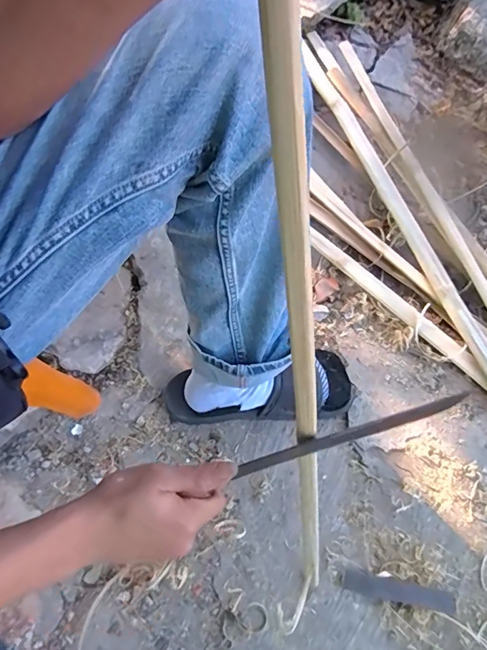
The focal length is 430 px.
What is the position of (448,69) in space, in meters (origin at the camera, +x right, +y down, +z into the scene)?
(0.446, -0.555, 0.948)

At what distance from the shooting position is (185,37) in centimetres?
27.6

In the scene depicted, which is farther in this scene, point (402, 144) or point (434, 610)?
point (402, 144)

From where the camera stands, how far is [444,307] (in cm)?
70.6

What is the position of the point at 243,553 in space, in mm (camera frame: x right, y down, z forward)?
(0, 314, 586)

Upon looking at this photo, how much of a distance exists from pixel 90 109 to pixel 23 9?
69 mm

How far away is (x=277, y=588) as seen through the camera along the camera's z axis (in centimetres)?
56.8

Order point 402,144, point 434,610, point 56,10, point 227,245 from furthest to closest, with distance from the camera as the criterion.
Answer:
point 402,144 > point 434,610 > point 227,245 > point 56,10

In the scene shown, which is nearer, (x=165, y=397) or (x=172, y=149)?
(x=172, y=149)

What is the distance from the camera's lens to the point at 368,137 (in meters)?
0.837

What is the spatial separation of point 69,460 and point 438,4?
3.813 ft

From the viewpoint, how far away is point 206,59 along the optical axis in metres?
0.281

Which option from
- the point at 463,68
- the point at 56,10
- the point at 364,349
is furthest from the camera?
the point at 463,68

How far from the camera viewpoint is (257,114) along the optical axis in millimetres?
316

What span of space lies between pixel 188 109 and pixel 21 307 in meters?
0.192

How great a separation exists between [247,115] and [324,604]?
58.6cm

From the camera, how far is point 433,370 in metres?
0.691

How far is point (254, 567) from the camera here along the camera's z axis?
57.9cm

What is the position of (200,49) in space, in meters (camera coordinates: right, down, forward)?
(-0.027, -0.173, 0.278)

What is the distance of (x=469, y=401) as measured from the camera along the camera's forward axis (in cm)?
67.3

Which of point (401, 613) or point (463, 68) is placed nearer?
point (401, 613)

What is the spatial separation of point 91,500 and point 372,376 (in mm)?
483

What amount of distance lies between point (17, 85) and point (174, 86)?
0.092 m
